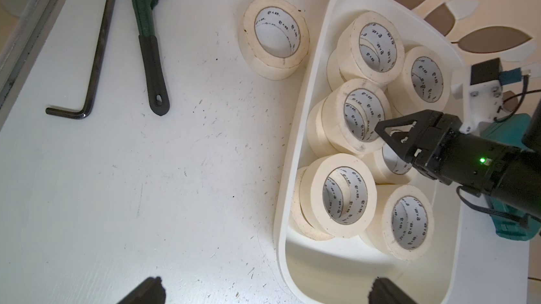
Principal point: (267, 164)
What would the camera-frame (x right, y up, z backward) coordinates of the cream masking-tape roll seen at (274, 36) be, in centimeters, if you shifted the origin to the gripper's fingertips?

[1.2, 26.8, -29.2]

